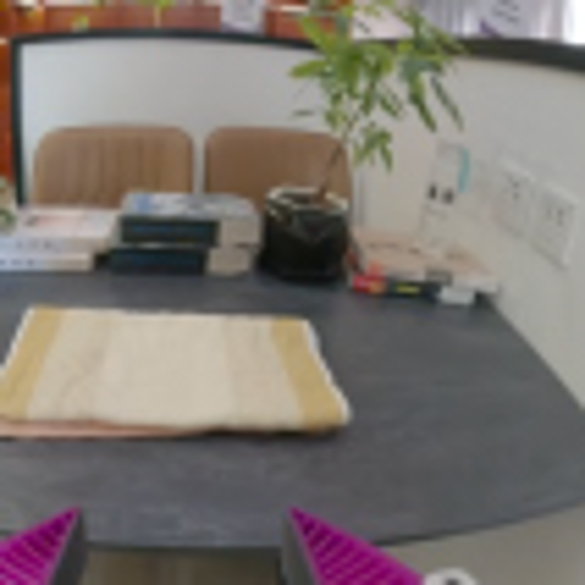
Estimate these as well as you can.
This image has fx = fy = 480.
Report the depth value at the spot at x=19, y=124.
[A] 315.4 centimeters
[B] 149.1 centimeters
[B] 149.1 centimeters

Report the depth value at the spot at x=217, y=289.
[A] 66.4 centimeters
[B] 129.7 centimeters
[A] 66.4 centimeters

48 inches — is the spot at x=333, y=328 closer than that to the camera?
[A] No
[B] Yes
[B] Yes

